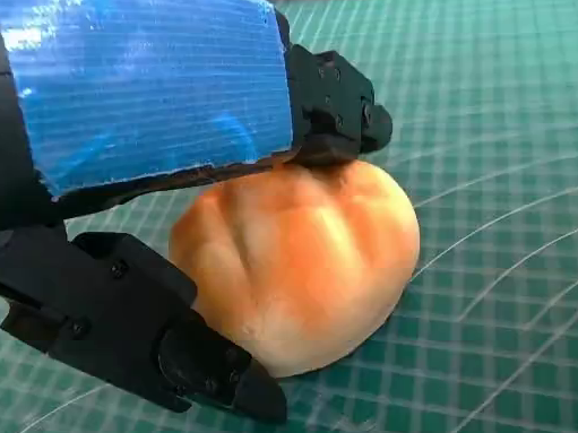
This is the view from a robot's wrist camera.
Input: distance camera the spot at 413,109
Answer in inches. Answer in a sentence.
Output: From where the picture was taken, the spot at 413,109 is about 8.2 in away.
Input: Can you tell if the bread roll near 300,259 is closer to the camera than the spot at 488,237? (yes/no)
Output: Yes.
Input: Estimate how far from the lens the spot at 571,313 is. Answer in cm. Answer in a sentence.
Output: The z-distance from the camera to the spot at 571,313 is 13.0 cm.
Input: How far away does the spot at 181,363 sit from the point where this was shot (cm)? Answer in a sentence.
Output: Along the camera's viewing axis, the spot at 181,363 is 8.9 cm out.
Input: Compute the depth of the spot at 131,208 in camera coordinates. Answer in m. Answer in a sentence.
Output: The spot at 131,208 appears at a camera distance of 0.206 m.
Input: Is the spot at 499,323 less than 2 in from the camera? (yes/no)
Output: No.
